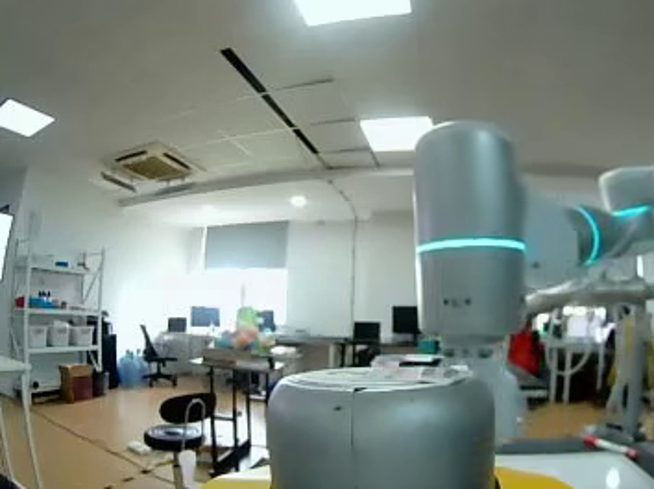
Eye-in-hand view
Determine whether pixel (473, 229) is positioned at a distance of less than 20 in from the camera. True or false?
true
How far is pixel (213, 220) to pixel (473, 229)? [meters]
I'd say 5.770 m.
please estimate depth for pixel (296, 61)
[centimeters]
Its depth is about 243.6 cm.
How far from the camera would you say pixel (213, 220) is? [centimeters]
Close to 575.3 cm.
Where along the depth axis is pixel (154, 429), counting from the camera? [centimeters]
162.0 cm.
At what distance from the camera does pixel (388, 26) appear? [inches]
80.1 in or so.
